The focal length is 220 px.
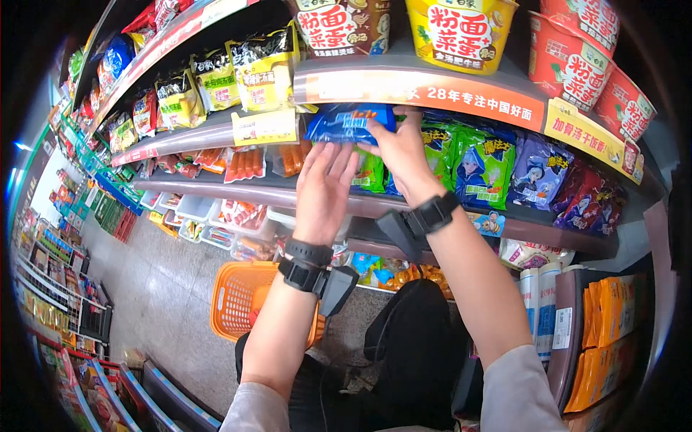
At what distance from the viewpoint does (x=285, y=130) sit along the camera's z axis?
0.316m

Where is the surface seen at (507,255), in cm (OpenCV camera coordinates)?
(43.6, 9.8, 48.9)

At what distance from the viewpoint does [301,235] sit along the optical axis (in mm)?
279

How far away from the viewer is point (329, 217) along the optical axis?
0.945ft

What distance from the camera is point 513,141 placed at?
12.68 inches

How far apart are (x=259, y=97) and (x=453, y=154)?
0.347 m

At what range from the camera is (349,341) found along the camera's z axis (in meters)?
0.830

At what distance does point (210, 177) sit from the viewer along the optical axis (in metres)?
0.591

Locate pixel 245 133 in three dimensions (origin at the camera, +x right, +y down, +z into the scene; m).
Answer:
(-0.180, -0.151, 0.336)

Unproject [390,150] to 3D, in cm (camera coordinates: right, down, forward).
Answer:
(5.0, -8.3, 25.4)

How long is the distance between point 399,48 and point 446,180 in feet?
0.831

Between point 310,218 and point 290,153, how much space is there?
11.34 inches

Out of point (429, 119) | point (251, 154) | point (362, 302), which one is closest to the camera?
point (429, 119)

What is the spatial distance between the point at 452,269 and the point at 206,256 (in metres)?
1.349

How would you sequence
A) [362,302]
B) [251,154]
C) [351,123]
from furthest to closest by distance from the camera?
[362,302], [251,154], [351,123]

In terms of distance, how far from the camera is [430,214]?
0.761 feet

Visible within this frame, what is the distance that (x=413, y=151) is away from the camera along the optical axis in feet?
0.802

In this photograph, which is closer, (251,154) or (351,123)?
(351,123)

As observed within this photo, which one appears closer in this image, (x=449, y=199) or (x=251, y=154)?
(x=449, y=199)

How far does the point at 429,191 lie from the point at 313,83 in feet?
0.630

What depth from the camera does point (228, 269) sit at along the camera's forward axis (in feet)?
2.521

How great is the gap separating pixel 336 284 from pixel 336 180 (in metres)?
0.155

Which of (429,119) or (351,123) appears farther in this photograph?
(429,119)
